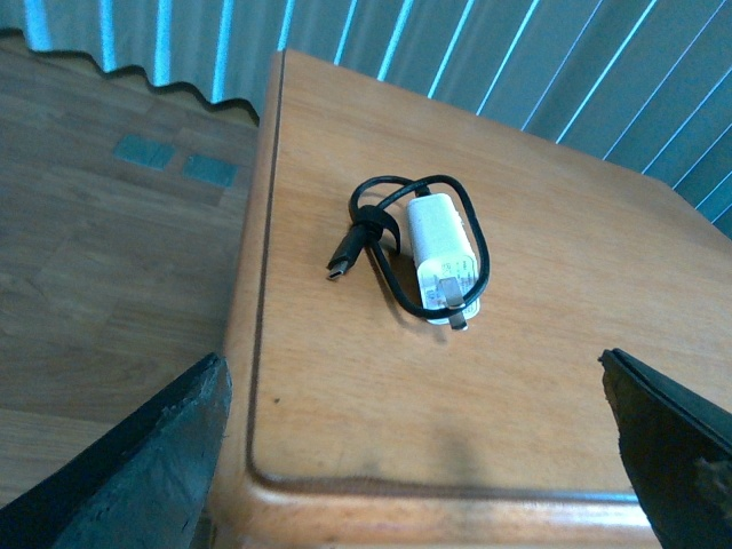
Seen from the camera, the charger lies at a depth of eighteen centimetres.
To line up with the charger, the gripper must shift right.
